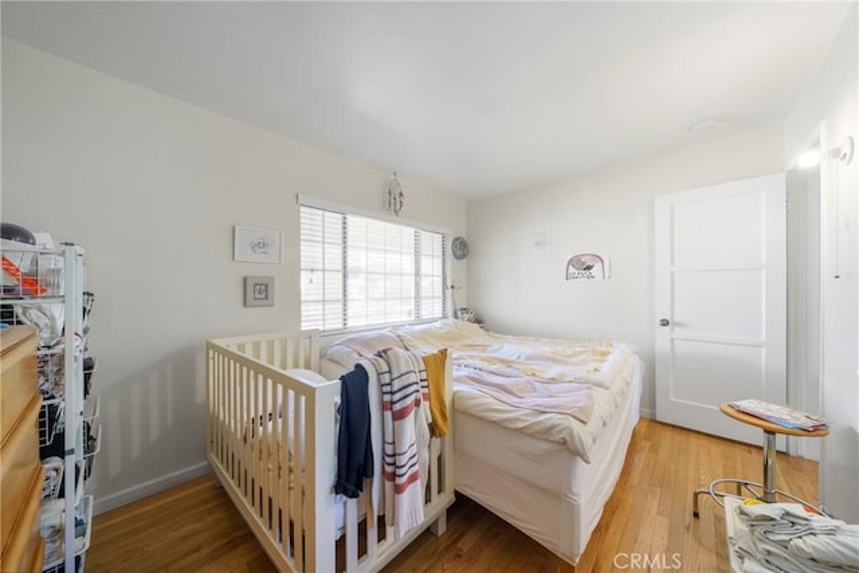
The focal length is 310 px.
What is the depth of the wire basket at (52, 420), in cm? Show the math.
Endpoints: (49, 400), (49, 445)
True span ≈ 16.2 cm
Apparent span = 445 − 400 = 45 px
Depth = focal length × true span ÷ apparent span = 310 × 16.2 ÷ 45 = 111.6 cm
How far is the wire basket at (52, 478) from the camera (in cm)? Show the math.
Endpoints: (53, 457), (53, 498)
True span ≈ 14.9 cm
Apparent span = 498 − 457 = 41 px
Depth = focal length × true span ÷ apparent span = 310 × 14.9 ÷ 41 = 112.7 cm
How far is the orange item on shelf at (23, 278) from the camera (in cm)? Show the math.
Endpoints: (2, 255), (39, 296)
True span ≈ 17.7 cm
Apparent span = √((39 − 2)² + (296 − 255)²) = 55 px
Depth = focal length × true span ÷ apparent span = 310 × 17.7 ÷ 55 = 99.8 cm
